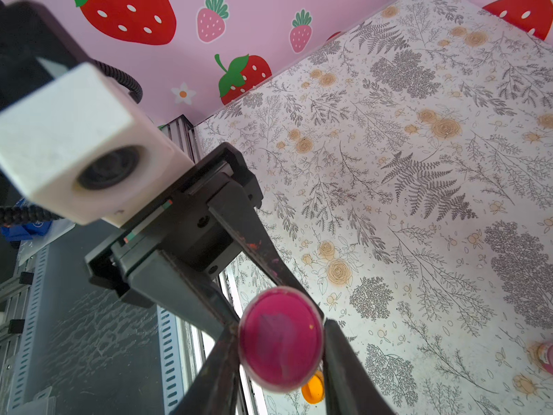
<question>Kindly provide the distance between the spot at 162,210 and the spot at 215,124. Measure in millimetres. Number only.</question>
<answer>570</answer>
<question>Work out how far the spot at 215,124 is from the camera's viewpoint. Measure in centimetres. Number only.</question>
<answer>64.0</answer>
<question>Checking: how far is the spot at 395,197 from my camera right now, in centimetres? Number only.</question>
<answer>40.4</answer>
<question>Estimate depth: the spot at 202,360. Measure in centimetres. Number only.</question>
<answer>41.0</answer>
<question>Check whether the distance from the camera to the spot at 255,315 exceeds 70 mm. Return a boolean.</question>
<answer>True</answer>
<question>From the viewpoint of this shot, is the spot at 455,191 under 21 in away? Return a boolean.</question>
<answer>True</answer>
